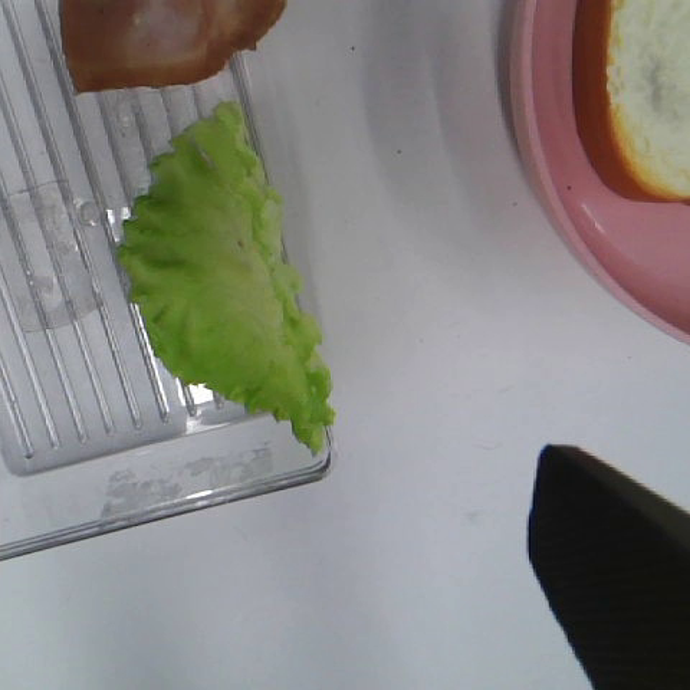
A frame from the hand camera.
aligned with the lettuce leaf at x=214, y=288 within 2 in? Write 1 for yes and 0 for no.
1
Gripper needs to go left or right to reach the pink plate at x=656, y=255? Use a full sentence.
To grasp the pink plate at x=656, y=255, the jaws have to slide right.
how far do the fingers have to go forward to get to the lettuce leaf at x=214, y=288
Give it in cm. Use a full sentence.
Depth-wise, along the approach, the lettuce leaf at x=214, y=288 lies in front of the fingers by 14.1 cm.
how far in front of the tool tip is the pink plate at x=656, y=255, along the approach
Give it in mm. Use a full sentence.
Projected onto the approach axis, the distance from the fingertips to the pink plate at x=656, y=255 comes to 150 mm.
